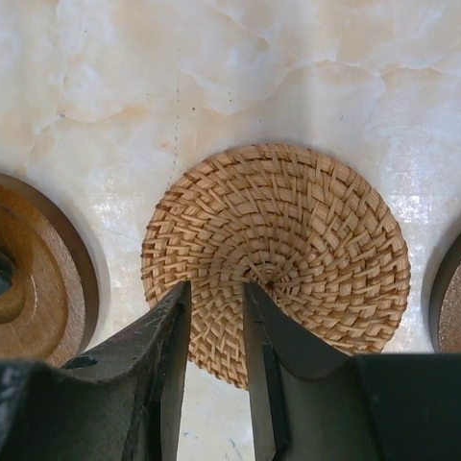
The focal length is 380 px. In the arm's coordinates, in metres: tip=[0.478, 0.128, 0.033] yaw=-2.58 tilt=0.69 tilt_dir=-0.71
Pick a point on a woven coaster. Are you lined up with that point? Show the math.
Woven coaster: pixel (278, 259)
Going straight down, the gripper lands at: (220, 279)
Gap right in the picture: about 0.023 m
Gap up in the picture: about 0.010 m
Picture right, in the arm's axes = (cos(yaw), sin(yaw)) = (cos(-2.58), sin(-2.58)) = (-0.846, -0.533)
Picture up, in the arm's axes = (-sin(yaw), cos(yaw)) = (0.533, -0.846)
Move = gap right * picture right + gap up * picture up = 0.023 * (-0.846, -0.533) + 0.010 * (0.533, -0.846) = (-0.014, -0.021) m
New position = tip + move = (0.478, 0.128) + (-0.014, -0.021) = (0.464, 0.107) m
Length of the move = sqrt((-0.014)^2 + (-0.021)^2) = 0.025 m
Lined up (within 0.02 m)? 0.025 >= 0.02, so no
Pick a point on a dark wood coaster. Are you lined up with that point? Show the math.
Dark wood coaster: pixel (25, 259)
Going straight down, the gripper lands at: (220, 279)
Gap right in the picture: about -0.091 m
Gap up in the picture: about 0.003 m
Picture right, in the arm's axes = (cos(yaw), sin(yaw)) = (cos(-2.58), sin(-2.58)) = (-0.846, -0.533)
Picture up, in the arm's axes = (-sin(yaw), cos(yaw)) = (0.533, -0.846)
Move = gap right * picture right + gap up * picture up = -0.091 * (-0.846, -0.533) + 0.003 * (0.533, -0.846) = (0.079, 0.046) m
New position = tip + move = (0.478, 0.128) + (0.079, 0.046) = (0.557, 0.174) m
Length of the move = sqrt(0.079^2 + 0.046^2) = 0.091 m
Lined up (within 0.02 m)? 0.091 >= 0.02, so no
